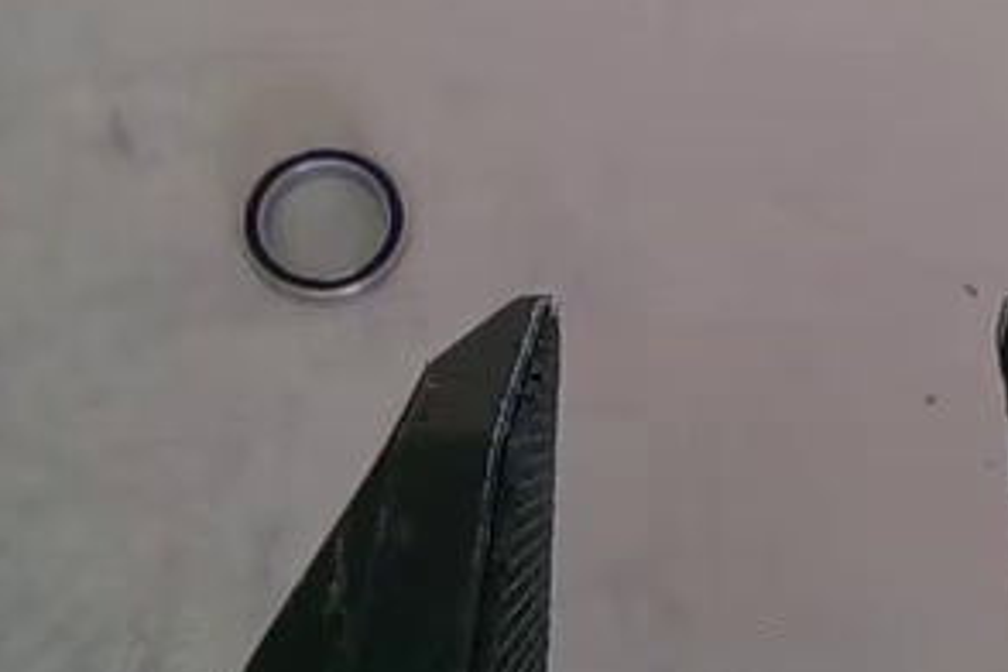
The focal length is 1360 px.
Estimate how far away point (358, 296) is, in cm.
16.2
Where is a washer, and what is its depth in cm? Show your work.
Position in the image: (320, 221)
Opposite edges: (245, 222), (402, 222)
Size in the image = 402 - 245 = 157 px
Actual size: about 1.9 cm
Distance = focal length * actual size / size in the image = 1360 * 1.9 / 157 = 16.5 cm
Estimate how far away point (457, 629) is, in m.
0.068
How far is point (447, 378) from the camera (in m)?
0.088
